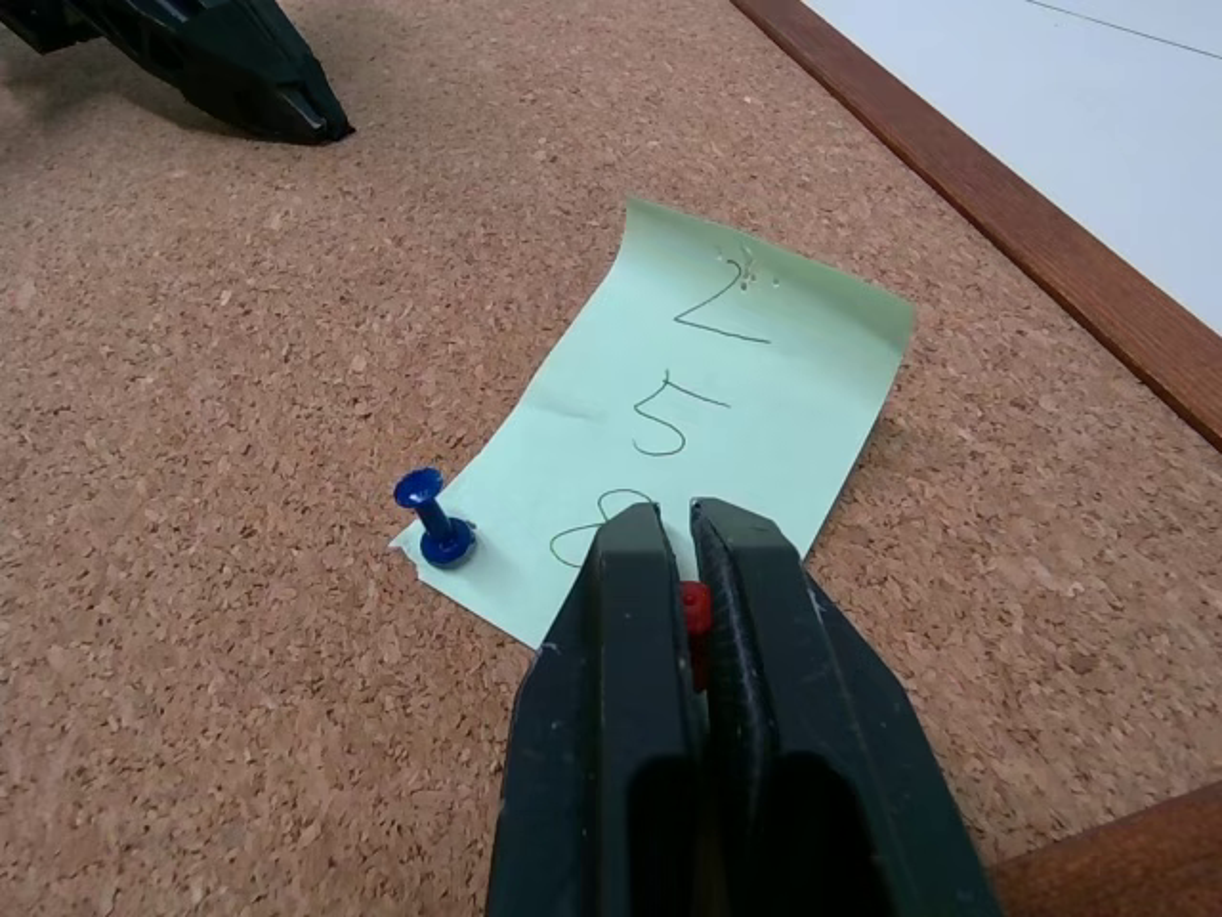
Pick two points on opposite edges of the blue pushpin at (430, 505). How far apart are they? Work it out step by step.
True size ≈ 1.5 cm
Opposite edges: (413, 470), (459, 565)
Size in the image = sqrt((459 - 413)^2 + (565 - 470)^2) = 106 px
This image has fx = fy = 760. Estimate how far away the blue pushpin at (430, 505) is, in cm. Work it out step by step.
Distance from the camera = focal length * true size / size in the image = 760 * 1.5 / 106 = 10.8 cm
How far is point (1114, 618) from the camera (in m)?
0.10
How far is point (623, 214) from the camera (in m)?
0.16
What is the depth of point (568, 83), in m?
0.20
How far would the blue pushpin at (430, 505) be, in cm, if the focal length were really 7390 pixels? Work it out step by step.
Distance from the camera = focal length * true size / size in the image = 7390 * 1.5 / 106 = 104.6 cm
